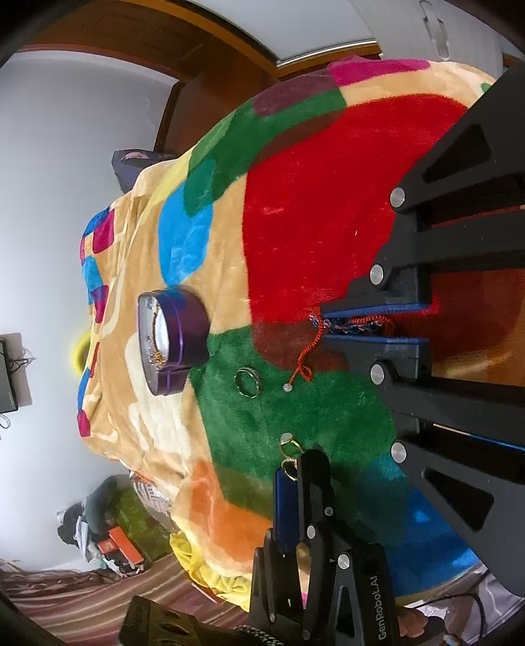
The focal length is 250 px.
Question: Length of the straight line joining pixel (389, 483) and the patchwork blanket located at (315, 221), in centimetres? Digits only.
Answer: 14.1

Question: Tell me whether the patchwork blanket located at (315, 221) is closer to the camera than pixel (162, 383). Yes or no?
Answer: Yes

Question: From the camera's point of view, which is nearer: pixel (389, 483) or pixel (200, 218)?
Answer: pixel (389, 483)

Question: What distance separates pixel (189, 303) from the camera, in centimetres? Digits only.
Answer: 18.8

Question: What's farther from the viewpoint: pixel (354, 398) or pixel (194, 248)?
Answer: pixel (194, 248)

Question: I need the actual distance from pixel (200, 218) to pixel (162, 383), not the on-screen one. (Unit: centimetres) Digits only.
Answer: 14.5

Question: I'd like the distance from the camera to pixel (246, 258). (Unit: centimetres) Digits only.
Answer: 14.8

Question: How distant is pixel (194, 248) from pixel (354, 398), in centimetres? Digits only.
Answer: 16.6

